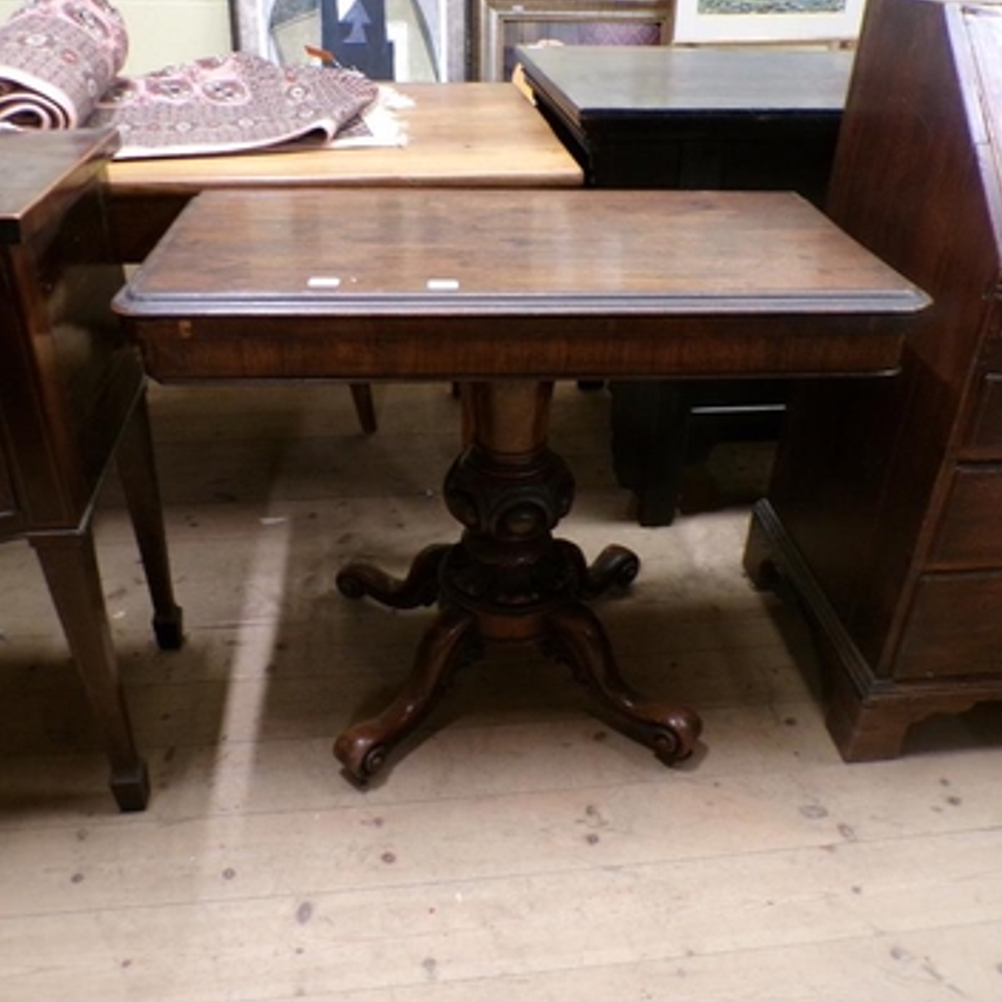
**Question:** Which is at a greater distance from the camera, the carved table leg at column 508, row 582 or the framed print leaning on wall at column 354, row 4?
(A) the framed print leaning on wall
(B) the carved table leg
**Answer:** A

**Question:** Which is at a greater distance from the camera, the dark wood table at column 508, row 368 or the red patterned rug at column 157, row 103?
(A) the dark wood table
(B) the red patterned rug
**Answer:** B

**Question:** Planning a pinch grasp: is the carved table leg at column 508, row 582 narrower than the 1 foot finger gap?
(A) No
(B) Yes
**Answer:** A

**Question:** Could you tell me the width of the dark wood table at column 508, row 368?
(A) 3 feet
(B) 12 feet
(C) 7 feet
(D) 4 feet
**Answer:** A

